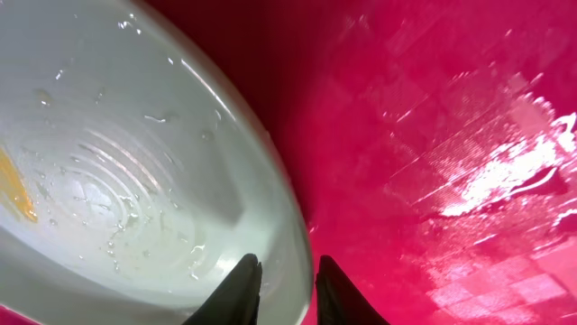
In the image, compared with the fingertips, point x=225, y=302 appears lower.
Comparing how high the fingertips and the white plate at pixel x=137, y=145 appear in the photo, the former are lower.
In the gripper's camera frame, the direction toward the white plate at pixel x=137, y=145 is up.
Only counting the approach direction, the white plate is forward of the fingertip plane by 0.016m.
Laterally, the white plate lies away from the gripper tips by 0.048m left.
